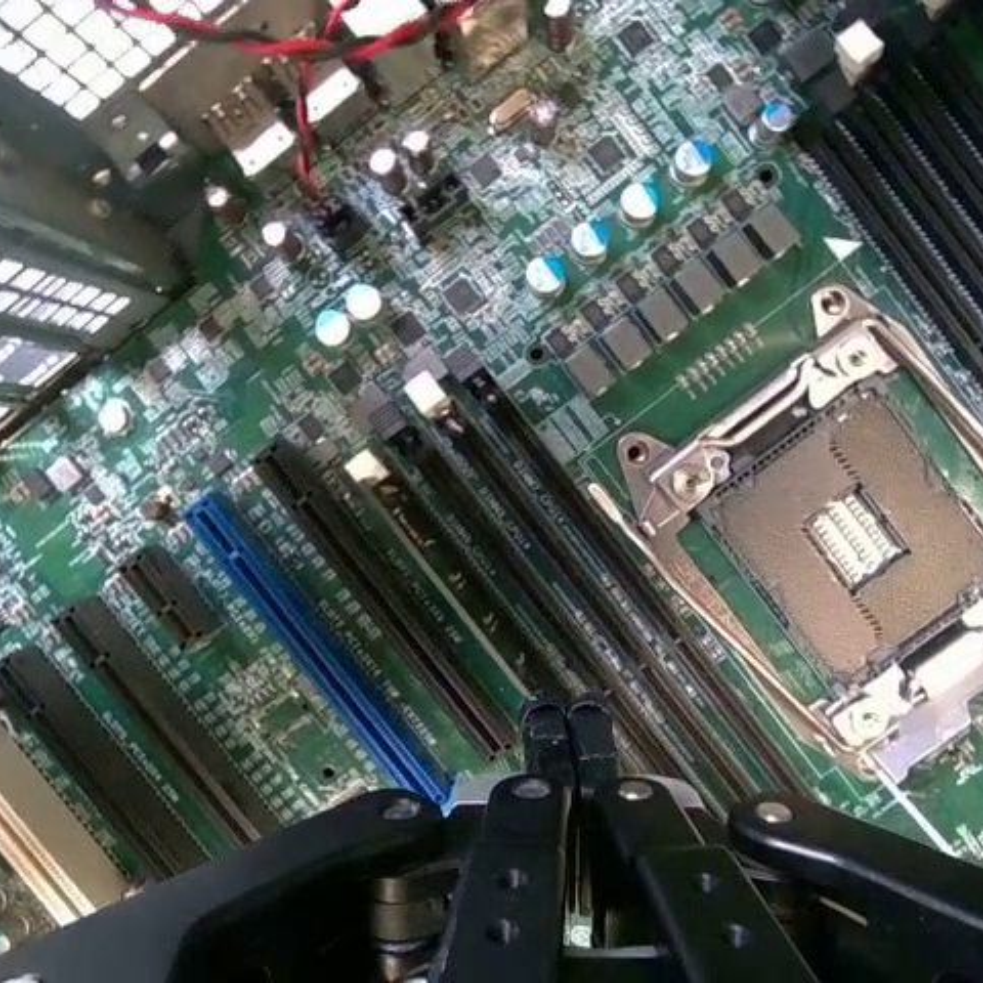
the empty processor socket - width = 0.048 metres
sensor-to-empty processor socket distance = 0.188 metres
